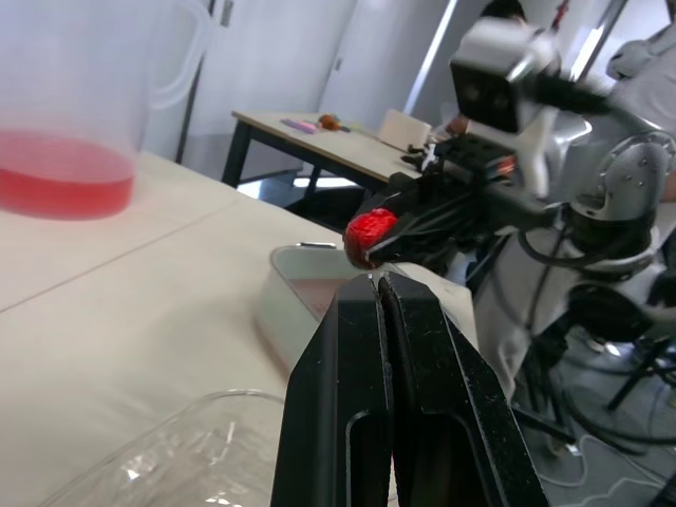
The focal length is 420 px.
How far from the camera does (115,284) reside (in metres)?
0.373

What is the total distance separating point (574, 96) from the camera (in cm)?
18.2

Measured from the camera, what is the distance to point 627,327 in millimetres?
330

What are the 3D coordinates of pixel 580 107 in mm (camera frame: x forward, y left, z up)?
(187, -110, 67)

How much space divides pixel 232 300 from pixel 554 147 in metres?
0.306

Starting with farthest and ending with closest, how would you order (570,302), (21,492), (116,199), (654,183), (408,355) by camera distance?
(116,199) > (570,302) > (654,183) > (21,492) > (408,355)

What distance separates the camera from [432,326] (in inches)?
2.73

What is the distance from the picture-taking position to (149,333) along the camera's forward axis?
1.086 ft

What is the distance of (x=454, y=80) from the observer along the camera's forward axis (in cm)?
21.2

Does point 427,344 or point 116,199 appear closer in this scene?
point 427,344

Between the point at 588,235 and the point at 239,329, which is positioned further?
the point at 239,329

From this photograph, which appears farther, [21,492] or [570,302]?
[570,302]

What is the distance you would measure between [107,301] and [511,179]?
325 millimetres

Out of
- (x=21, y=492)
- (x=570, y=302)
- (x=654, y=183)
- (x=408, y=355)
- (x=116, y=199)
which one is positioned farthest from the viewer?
(x=116, y=199)

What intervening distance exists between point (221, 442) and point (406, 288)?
0.756 ft

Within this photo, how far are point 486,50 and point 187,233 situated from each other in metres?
0.409

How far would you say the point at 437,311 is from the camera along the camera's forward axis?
0.073 metres

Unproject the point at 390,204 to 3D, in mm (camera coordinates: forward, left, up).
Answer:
(211, -26, 25)

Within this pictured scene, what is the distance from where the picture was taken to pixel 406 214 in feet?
0.672

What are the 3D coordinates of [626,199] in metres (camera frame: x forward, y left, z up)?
(0.262, -0.184, 0.035)

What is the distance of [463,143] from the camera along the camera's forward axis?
22.9 cm

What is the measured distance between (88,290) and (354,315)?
0.356 metres

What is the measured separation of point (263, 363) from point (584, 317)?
0.892 ft
